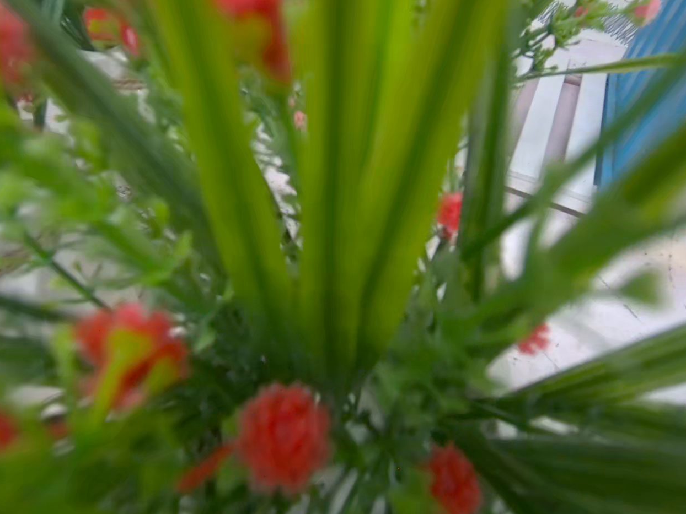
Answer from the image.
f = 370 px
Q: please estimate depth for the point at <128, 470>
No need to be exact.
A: roughly 0.07m
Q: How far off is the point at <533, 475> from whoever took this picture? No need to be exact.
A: roughly 0.08m
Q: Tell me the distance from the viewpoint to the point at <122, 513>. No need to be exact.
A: roughly 0.07m
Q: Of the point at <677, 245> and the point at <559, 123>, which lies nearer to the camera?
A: the point at <677, 245>
